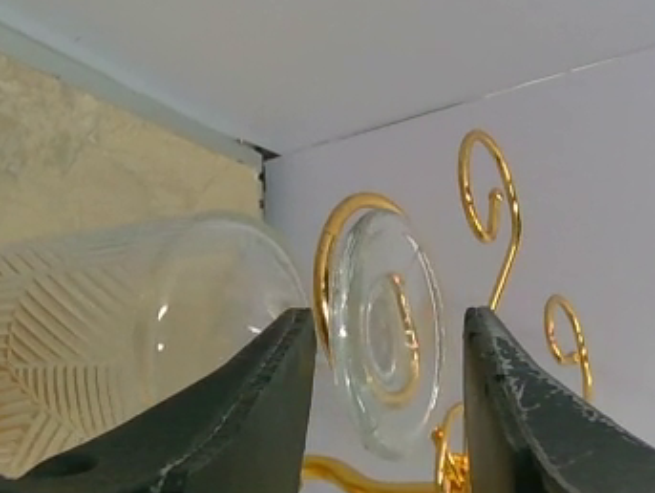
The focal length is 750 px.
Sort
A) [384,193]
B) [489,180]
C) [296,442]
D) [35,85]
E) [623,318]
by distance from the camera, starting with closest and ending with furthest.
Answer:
[296,442] < [35,85] < [623,318] < [489,180] < [384,193]

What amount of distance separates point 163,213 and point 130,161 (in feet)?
0.158

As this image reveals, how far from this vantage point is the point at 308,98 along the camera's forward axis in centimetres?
67.3

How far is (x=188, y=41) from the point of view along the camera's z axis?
1.894 feet

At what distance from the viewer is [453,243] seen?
0.670 metres

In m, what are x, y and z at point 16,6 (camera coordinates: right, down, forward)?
(-0.211, -0.164, 0.527)

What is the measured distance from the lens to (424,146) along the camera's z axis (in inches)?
27.84

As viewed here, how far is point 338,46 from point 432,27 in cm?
7.7

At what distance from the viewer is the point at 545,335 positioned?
60.6 cm

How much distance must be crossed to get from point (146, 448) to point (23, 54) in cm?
52.0

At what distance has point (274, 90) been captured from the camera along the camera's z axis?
658mm

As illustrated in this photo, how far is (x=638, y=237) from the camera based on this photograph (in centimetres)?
58.6

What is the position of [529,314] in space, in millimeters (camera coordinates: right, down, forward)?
(172, 58, 620)

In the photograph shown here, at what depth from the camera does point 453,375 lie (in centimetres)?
63.9

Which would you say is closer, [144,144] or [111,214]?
[111,214]

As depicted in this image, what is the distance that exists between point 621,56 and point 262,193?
0.372 meters

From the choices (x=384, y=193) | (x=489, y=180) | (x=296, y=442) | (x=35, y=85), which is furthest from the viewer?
(x=384, y=193)

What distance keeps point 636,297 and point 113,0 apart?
0.452 metres

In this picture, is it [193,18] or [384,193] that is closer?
[193,18]

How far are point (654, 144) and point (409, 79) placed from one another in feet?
0.719

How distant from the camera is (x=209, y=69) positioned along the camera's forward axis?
24.42 inches

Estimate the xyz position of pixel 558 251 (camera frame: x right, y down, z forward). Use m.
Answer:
(0.198, 0.004, 0.619)
